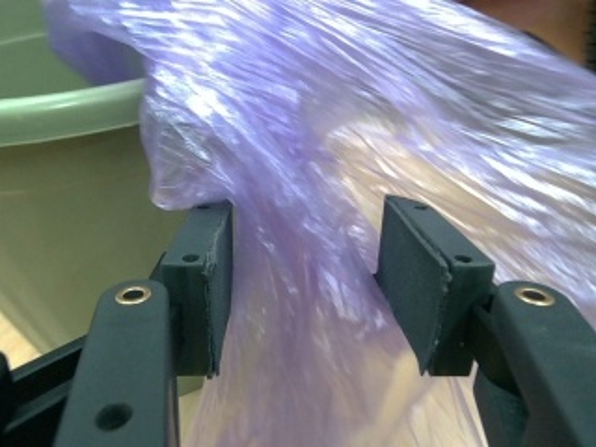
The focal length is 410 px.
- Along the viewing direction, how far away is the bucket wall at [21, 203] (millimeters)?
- Close to 123 millimeters.
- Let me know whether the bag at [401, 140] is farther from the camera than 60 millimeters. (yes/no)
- Yes.
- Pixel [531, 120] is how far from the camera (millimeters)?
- Roughly 143 millimeters from the viewpoint.
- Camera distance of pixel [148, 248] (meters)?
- Somewhere near 0.158 meters.
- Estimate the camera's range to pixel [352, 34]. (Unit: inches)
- 5.3 inches or so.
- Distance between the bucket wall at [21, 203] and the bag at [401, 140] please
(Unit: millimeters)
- Around 123 millimeters.
